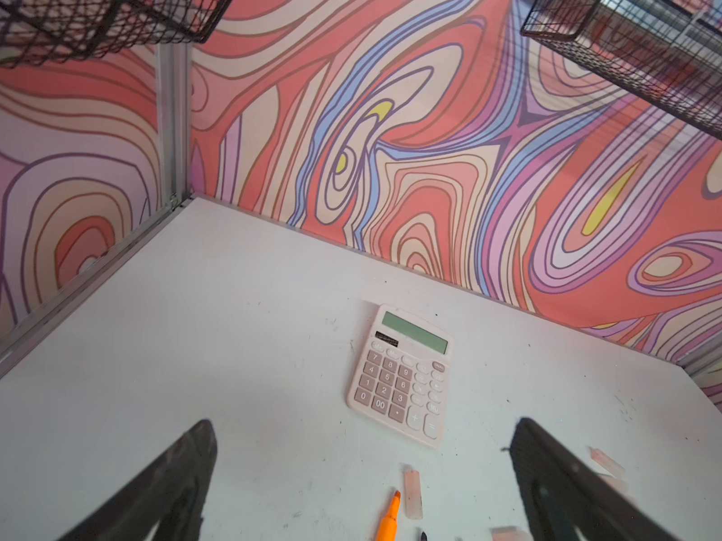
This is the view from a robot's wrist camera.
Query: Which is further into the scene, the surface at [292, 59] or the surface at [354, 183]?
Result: That's the surface at [354, 183].
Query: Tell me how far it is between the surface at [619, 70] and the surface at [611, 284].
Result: Estimated: 0.396 meters.
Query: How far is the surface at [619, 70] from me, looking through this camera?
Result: Estimated at 0.428 meters.
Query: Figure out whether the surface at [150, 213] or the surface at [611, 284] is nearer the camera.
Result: The surface at [150, 213] is closer to the camera.
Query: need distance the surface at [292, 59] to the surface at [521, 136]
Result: ~0.381 meters
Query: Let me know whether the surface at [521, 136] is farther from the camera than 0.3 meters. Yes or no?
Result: yes
